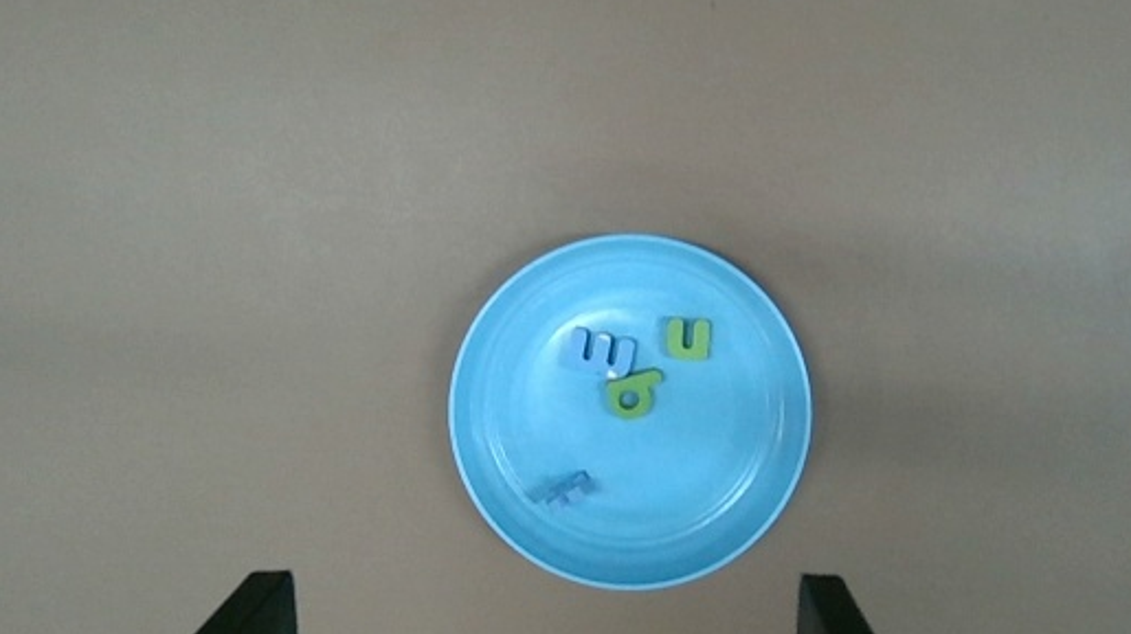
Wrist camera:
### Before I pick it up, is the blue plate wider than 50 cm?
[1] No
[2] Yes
[1]

